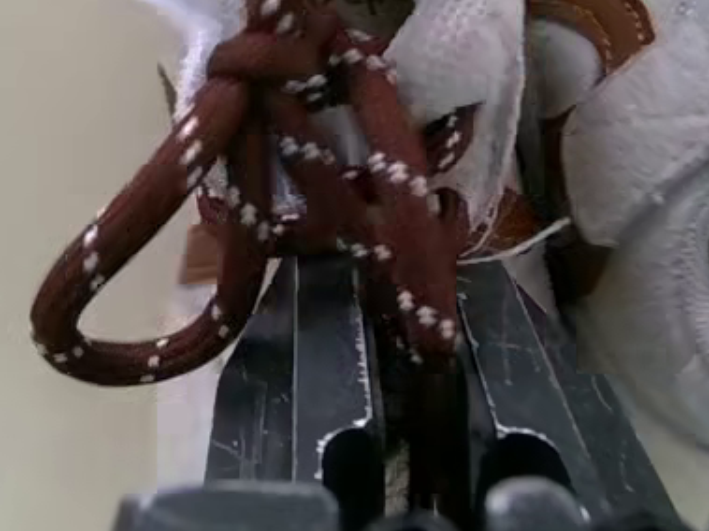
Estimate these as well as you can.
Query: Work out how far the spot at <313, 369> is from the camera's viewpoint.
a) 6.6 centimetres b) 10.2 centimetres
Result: a
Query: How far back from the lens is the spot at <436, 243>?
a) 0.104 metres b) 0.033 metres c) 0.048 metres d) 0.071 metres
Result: d
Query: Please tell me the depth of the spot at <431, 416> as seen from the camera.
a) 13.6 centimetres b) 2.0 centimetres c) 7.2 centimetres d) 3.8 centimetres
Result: c
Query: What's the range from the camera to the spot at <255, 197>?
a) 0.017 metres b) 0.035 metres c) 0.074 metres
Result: c
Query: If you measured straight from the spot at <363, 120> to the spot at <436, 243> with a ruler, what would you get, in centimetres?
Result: 1.4 centimetres
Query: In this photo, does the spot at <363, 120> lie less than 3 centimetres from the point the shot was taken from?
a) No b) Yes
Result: a
